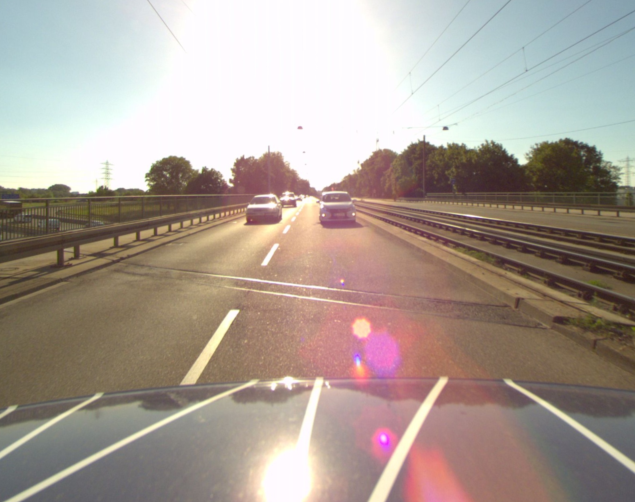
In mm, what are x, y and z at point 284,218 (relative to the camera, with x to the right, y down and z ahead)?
(-2040, -2014, 22345)

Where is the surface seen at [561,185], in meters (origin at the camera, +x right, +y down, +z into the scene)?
(44.97, -12.27, 66.41)

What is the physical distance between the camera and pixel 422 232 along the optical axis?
13758mm

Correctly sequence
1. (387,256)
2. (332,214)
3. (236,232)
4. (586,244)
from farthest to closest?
(332,214)
(236,232)
(586,244)
(387,256)

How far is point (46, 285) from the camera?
683 centimetres

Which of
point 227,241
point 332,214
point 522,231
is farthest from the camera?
point 332,214

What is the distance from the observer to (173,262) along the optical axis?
9.18 meters

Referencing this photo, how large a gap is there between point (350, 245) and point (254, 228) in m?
7.13

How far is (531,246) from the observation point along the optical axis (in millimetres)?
9552

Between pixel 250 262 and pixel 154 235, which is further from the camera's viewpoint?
pixel 154 235

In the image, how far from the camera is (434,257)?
786 centimetres

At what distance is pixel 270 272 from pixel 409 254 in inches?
133

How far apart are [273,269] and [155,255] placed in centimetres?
431

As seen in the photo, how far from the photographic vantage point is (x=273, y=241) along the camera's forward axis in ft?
40.6

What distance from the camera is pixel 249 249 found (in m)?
10.8

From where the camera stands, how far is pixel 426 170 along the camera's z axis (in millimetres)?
66370

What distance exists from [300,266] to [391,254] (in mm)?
2376

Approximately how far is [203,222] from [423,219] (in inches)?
450

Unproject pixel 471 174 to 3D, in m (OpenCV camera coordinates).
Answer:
(22.19, -10.98, 51.76)

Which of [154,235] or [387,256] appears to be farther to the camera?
[154,235]

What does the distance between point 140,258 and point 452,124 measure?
31.5 m

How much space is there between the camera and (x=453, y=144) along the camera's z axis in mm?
63530

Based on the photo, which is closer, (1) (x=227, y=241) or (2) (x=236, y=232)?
(1) (x=227, y=241)
